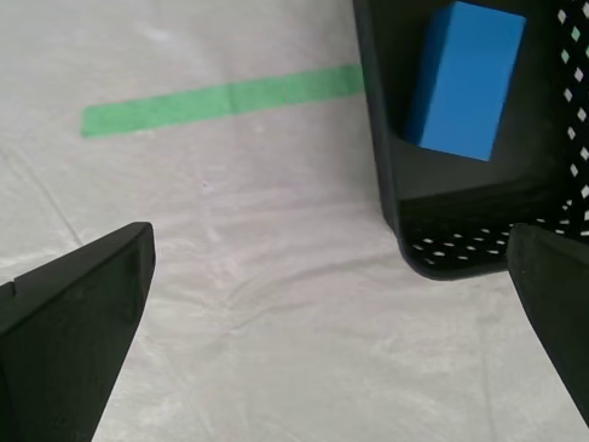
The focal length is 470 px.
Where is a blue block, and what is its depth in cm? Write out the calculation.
Location: (473, 40)
Opposite edges: (445, 151), (481, 8)
Span in the image = sqrt((481 - 445)^2 + (151 - 8)^2) = 147 px
Actual span ≈ 7.9 cm
Depth = focal length * actual span / span in the image = 470 * 7.9 / 147 = 25.3 cm
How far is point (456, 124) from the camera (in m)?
0.260
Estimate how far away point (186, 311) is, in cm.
31.3
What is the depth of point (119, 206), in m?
0.301
